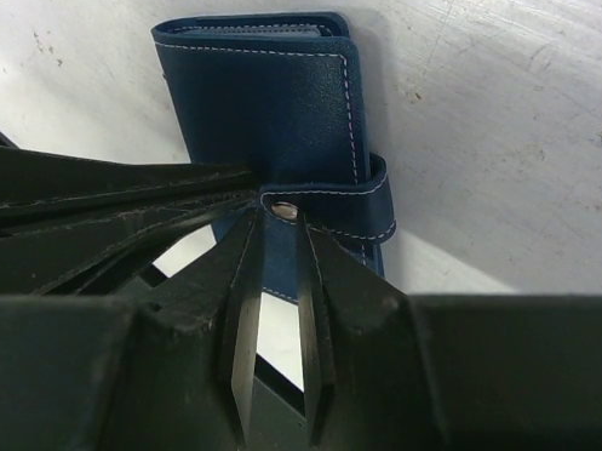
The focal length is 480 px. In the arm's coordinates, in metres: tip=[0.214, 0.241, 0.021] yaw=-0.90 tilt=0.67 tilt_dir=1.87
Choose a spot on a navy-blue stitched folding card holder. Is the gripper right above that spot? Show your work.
Navy-blue stitched folding card holder: at (264, 87)
Spot straight below the gripper: (286, 212)
Error right in the picture ≈ -0.010 m
Error up in the picture ≈ 0.039 m
Picture right, in the arm's axes = (cos(yaw), sin(yaw)) = (cos(-0.90), sin(-0.90)) = (0.622, -0.783)
Picture up, in the arm's axes = (-sin(yaw), cos(yaw)) = (0.783, 0.622)
Move = error right × picture right + error up × picture up = -0.010 × (0.622, -0.783) + 0.039 × (0.783, 0.622) = (0.024, 0.032) m
New position = tip + move = (0.214, 0.241) + (0.024, 0.032) = (0.238, 0.273) m
Length of the move = √(0.024² + 0.032²) = 0.040 m
Lined up (within 0.02 m)? 0.040 ≥ 0.02, so no
